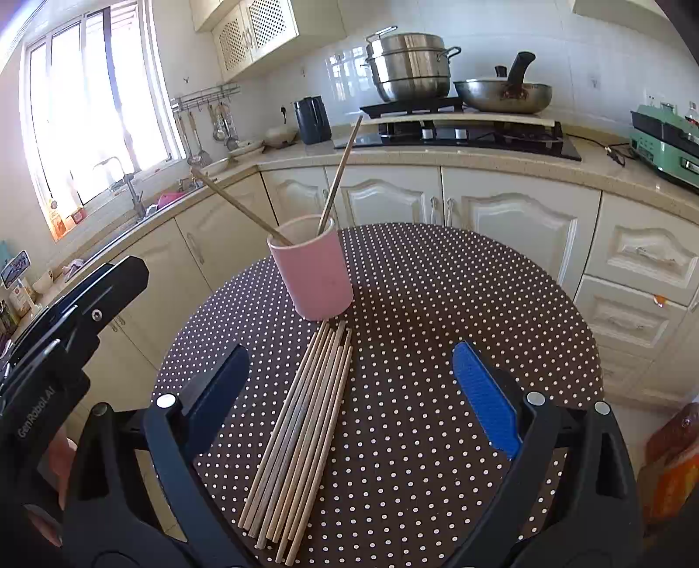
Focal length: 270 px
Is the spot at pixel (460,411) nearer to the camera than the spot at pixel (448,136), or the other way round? spot at pixel (460,411)
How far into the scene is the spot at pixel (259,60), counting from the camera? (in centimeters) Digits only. 104
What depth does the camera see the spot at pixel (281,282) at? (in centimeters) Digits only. 43
